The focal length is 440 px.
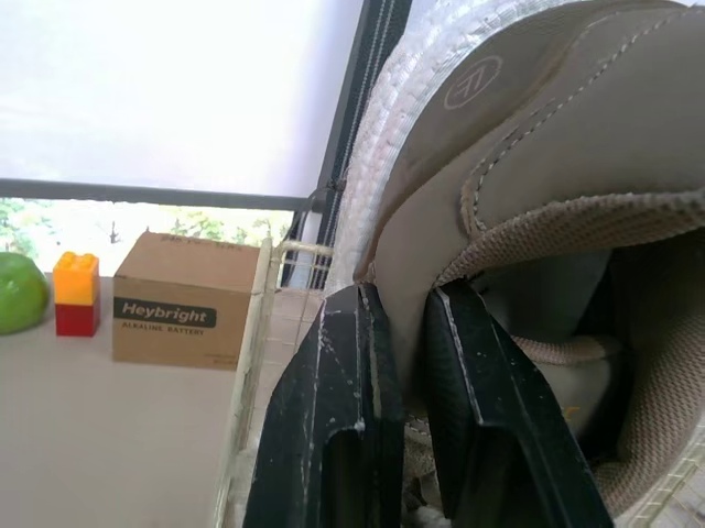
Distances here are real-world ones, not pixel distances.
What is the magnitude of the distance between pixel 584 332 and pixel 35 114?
79.9 cm

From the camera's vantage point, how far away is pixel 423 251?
0.08m

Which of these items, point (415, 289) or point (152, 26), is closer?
point (415, 289)

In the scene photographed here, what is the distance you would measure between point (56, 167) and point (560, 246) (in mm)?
821

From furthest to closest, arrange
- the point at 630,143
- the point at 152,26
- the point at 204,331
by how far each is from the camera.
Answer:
the point at 152,26
the point at 204,331
the point at 630,143

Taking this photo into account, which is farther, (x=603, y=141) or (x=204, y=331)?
(x=204, y=331)

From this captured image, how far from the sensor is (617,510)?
0.09 meters

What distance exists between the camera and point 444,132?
9.9 centimetres

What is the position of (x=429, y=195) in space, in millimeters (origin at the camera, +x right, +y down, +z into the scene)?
(14, -13, 82)

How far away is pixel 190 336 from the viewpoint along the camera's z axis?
0.45 m

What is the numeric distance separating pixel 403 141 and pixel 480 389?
7.1 centimetres

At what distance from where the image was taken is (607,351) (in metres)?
0.09

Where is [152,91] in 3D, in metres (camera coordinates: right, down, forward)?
(-0.320, -0.270, 0.690)

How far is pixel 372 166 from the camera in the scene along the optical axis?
11.4 cm

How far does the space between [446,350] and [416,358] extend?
0.01m

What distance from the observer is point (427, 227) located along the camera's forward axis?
0.08m

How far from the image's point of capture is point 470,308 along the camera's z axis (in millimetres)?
71

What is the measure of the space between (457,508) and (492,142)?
59 millimetres

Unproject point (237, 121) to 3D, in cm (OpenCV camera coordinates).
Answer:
(-20.2, -24.3, 75.6)

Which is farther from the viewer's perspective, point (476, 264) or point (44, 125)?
point (44, 125)

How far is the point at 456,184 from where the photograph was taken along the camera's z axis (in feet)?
0.25

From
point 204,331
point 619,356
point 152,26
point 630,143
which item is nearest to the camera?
point 630,143

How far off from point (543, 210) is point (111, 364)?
47.6cm
